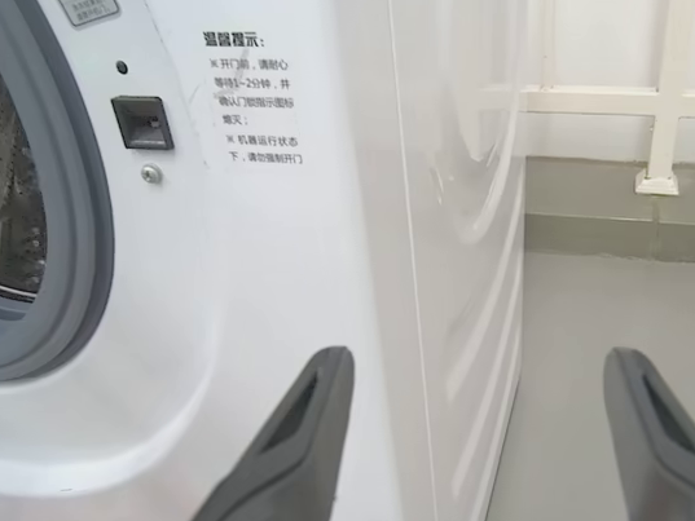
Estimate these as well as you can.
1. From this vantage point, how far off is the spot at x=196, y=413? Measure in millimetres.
341
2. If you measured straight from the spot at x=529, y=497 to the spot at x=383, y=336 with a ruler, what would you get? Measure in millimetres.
462
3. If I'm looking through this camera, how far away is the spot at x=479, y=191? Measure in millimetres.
448
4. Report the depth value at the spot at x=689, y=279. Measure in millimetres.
962
